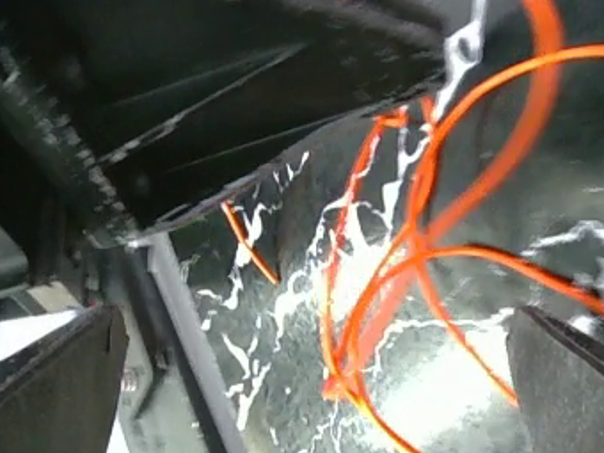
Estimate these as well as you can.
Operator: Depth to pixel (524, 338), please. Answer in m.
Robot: Somewhere near 0.136 m.
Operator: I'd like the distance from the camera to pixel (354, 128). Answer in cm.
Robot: 20.9 cm from the camera.
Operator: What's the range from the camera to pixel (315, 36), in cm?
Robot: 13.8 cm.
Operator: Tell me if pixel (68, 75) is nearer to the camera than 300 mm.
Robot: yes
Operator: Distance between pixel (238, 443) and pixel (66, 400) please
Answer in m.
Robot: 0.209 m
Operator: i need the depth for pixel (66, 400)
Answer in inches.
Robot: It's 4.5 in away.
